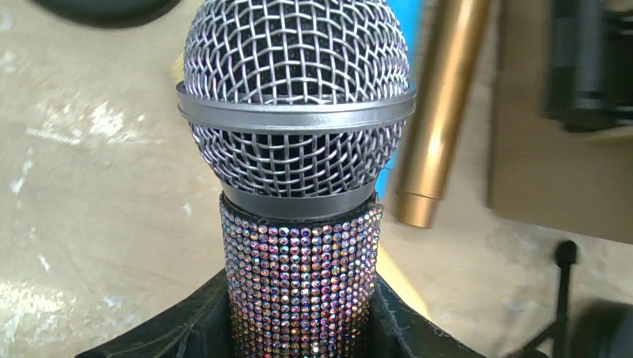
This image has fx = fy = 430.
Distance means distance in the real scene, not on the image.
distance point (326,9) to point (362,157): 2.8 centimetres
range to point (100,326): 24.7 centimetres
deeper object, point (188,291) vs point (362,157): point (188,291)
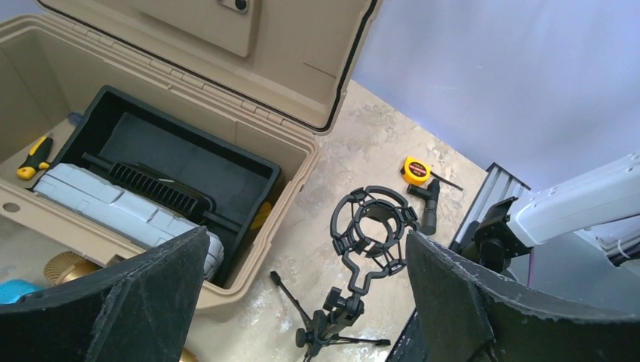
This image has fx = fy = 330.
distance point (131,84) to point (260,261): 32.6 centimetres
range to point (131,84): 45.0 centimetres
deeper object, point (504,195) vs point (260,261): point (504,195)
